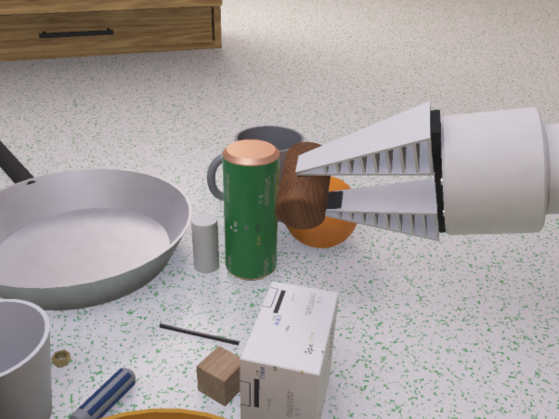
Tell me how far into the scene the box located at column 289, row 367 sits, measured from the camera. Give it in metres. 0.329 metres
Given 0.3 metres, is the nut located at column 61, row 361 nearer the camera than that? no
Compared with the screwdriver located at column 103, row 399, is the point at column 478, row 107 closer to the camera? no
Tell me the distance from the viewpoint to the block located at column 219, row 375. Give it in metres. 0.396 metres
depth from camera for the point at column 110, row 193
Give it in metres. 0.656 metres
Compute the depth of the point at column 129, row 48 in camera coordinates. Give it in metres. 1.328 metres
